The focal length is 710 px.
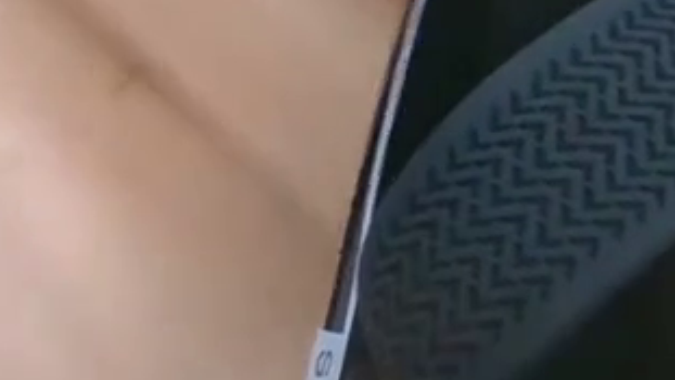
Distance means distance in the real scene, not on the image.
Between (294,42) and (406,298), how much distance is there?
0.162m

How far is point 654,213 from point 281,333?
124mm

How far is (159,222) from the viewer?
207mm

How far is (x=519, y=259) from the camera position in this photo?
8.3 cm

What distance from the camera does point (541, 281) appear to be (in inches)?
3.21

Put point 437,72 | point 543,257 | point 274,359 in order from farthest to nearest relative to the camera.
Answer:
point 274,359 → point 437,72 → point 543,257

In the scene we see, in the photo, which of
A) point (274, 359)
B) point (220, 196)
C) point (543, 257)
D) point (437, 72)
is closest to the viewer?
point (543, 257)

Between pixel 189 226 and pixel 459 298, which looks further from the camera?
pixel 189 226

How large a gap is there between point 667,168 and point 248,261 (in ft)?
0.437

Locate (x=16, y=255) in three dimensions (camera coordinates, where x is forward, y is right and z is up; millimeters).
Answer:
(206, -96, -20)

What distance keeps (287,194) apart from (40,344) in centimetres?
8.2

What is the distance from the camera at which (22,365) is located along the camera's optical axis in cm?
18.9

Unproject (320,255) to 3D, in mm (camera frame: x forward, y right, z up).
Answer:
(198, -5, -19)

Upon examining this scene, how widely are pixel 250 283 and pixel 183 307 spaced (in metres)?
0.020

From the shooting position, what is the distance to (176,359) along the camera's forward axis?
187mm

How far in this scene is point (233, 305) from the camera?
0.635 ft

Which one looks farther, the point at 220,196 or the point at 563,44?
the point at 220,196

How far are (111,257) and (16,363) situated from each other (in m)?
0.039

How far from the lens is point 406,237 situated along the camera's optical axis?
0.294 feet

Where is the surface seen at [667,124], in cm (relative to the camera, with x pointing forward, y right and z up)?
(8.8, 4.1, 0.8)

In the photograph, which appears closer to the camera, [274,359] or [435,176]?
[435,176]

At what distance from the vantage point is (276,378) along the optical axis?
18.3cm

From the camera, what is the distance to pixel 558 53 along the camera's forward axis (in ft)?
0.307
